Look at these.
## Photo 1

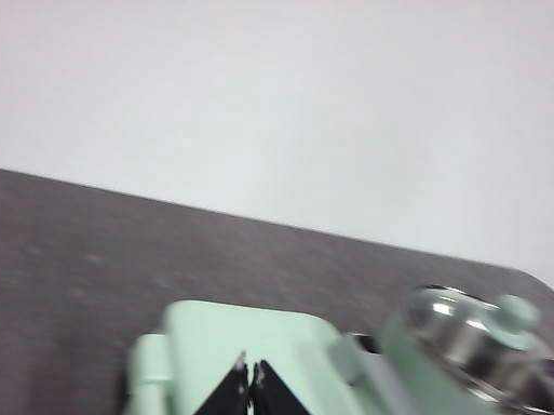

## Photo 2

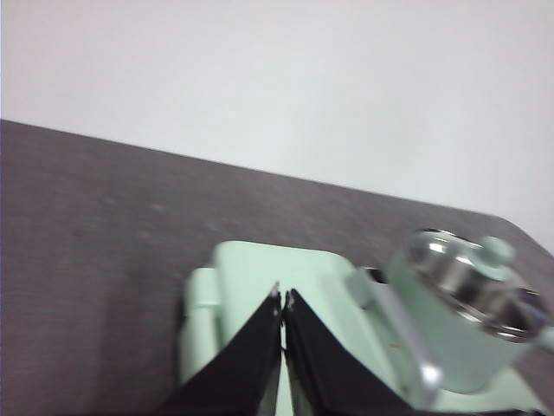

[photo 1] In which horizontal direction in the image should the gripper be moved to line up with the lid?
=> right
